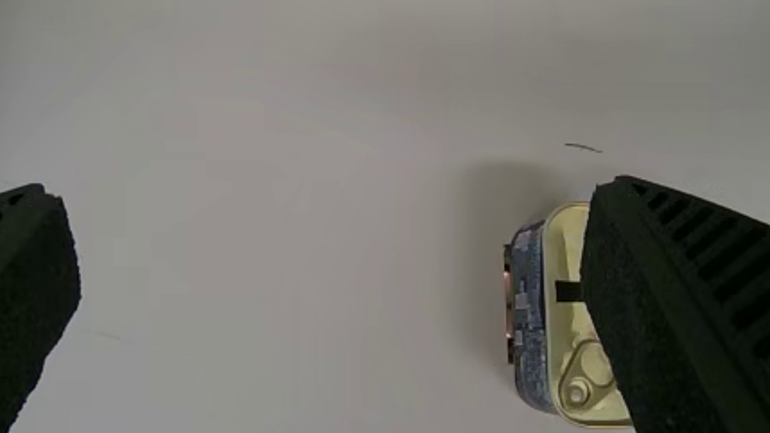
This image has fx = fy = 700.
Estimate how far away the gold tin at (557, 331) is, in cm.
30.4
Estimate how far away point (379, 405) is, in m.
0.33
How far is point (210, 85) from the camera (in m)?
0.36
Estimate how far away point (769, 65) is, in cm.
44.0
